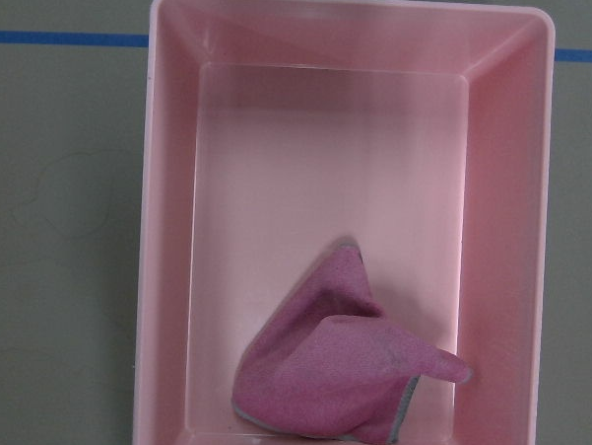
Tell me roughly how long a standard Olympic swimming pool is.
A standard Olympic swimming pool is 50 metres long.
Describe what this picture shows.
A crumpled pink cloth with grey edging lies in a pink plastic bin on a grey surface marked with a blue stripe.
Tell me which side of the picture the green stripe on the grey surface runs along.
The stripe on the grey surface is blue, not green, and it runs along the top of the picture.
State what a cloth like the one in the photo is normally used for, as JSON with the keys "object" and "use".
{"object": "cloth", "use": "wiping and cleaning surfaces"}
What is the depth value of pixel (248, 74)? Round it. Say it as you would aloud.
Thirty-seven centimetres.
